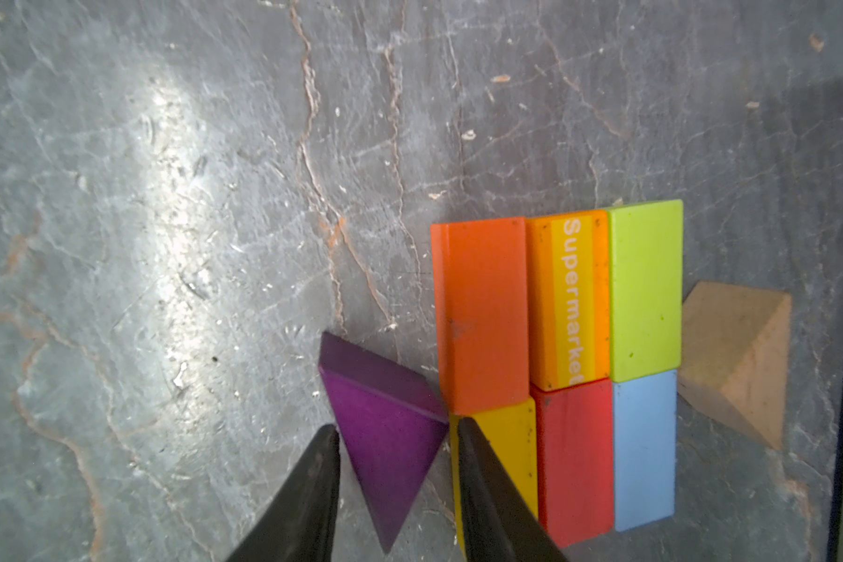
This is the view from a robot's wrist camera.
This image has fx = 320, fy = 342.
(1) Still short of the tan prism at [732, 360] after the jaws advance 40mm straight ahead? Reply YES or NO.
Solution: NO
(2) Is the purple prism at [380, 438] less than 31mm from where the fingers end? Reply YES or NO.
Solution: YES
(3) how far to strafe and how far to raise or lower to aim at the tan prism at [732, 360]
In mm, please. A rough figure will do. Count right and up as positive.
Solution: [117, 13]
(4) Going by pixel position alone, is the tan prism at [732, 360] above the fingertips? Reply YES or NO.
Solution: YES
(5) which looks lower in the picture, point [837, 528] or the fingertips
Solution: point [837, 528]
